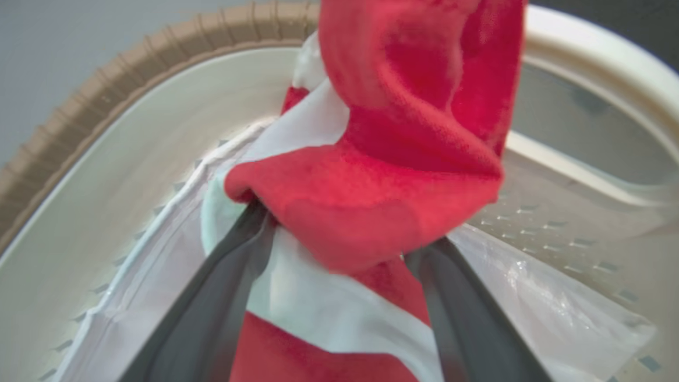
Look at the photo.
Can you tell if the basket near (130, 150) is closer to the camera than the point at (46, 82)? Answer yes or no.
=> yes
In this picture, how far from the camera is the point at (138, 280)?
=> 13.0 centimetres
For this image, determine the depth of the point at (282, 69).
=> 10.6 centimetres
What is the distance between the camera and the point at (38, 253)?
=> 8.9 centimetres
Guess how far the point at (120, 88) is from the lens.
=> 8.9 centimetres
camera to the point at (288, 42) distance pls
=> 9.5 centimetres
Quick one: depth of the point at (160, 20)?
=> 25.0 centimetres
